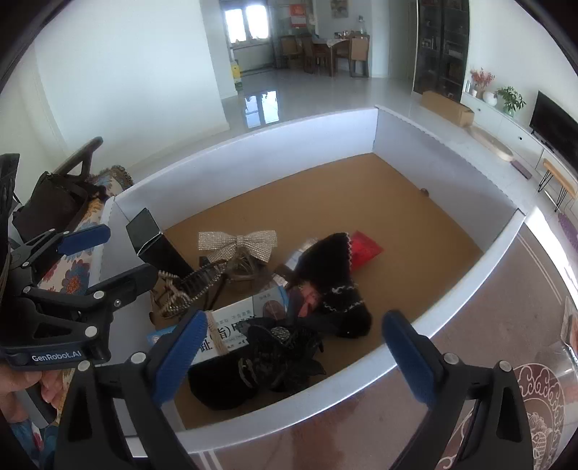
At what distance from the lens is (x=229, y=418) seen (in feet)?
0.55

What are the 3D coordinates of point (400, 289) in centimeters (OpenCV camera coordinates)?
(12.5, 4.9, 23.6)

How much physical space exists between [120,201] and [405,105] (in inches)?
119.90

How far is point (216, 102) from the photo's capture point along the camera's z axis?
1.51 metres

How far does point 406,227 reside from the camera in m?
0.29

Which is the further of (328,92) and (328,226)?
(328,92)

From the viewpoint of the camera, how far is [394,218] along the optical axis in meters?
0.30

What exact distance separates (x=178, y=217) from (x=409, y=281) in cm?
33.5

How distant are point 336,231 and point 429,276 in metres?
0.14

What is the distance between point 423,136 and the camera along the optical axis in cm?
28.5

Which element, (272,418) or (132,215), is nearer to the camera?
(272,418)

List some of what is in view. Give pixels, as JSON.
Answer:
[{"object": "black clip", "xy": [278, 354]}]

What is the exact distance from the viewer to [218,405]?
0.15 m

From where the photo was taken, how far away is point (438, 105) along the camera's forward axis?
5.894 ft

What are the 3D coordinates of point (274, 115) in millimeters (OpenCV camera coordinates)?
(-190, -1360, 1990)

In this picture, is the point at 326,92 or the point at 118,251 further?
the point at 326,92

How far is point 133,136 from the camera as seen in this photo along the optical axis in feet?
4.33

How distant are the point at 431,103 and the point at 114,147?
3375mm
